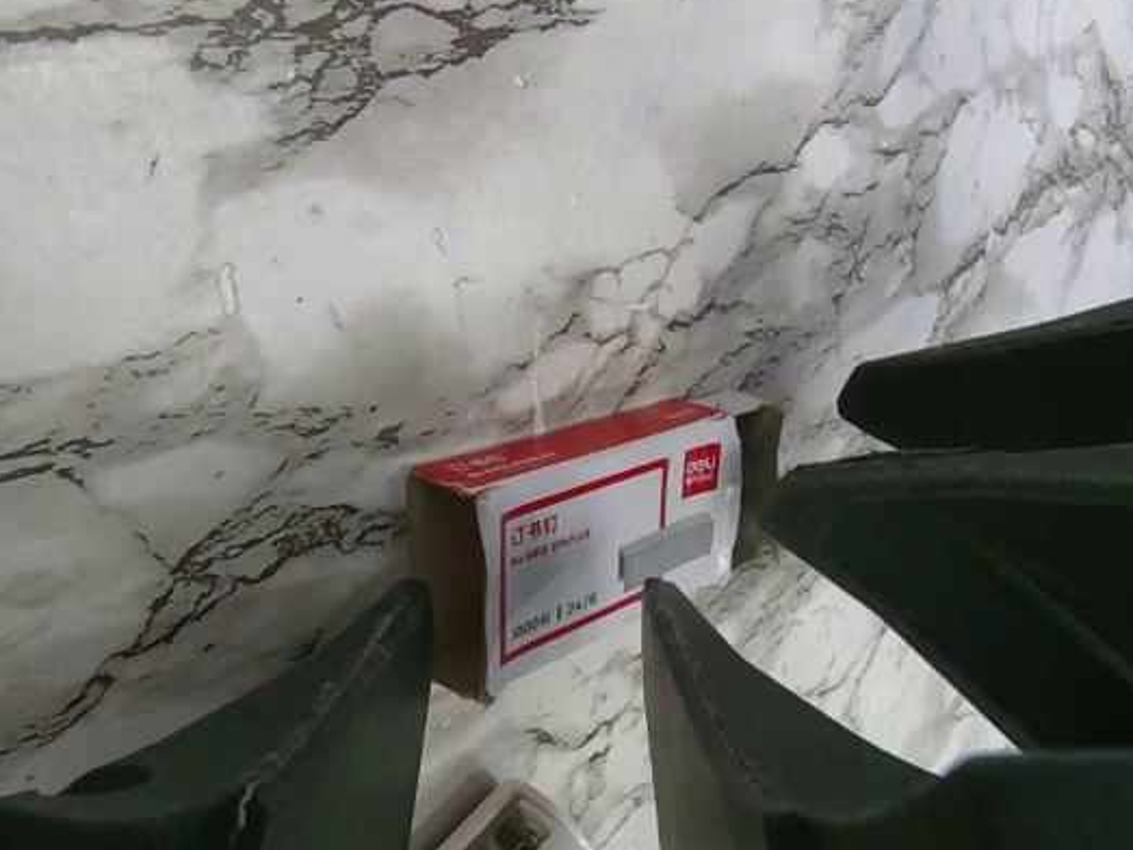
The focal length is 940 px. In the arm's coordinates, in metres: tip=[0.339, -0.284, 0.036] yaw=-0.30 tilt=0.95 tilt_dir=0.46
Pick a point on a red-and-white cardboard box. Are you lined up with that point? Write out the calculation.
Red-and-white cardboard box: pixel (562, 514)
Spot straight below the gripper: (512, 591)
Offset right in the picture ≈ 0.010 m
Offset up in the picture ≈ 0.011 m
Picture right, in the arm's axes = (cos(yaw), sin(yaw)) = (cos(-0.30), sin(-0.30)) = (0.955, -0.296)
Picture up, in the arm's axes = (-sin(yaw), cos(yaw)) = (0.296, 0.955)
Move = offset right * picture right + offset up * picture up = 0.010 * (0.955, -0.296) + 0.011 * (0.296, 0.955) = (0.013, 0.008) m
Target = tip + move = (0.339, -0.284) + (0.013, 0.008) = (0.352, -0.276) m
Length of the move = sqrt(0.013^2 + 0.008^2) = 0.015 m
Lined up (within 0.02 m)? 0.015 < 0.02, so yes
